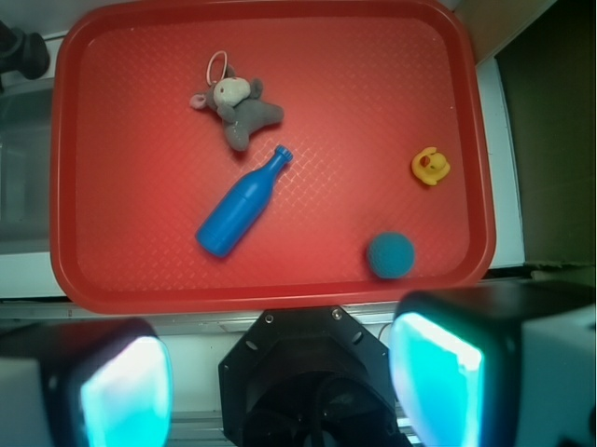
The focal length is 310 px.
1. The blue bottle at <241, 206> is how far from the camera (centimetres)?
26 cm
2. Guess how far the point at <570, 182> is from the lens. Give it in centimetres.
24 cm
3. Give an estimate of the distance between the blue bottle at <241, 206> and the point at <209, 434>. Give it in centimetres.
21 cm
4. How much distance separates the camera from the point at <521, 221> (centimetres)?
29 cm
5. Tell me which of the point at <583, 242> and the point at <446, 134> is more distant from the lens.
the point at <446, 134>
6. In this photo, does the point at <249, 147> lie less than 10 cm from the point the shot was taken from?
no
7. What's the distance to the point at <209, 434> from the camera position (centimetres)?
27 cm
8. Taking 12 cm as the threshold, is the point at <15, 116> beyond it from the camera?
yes
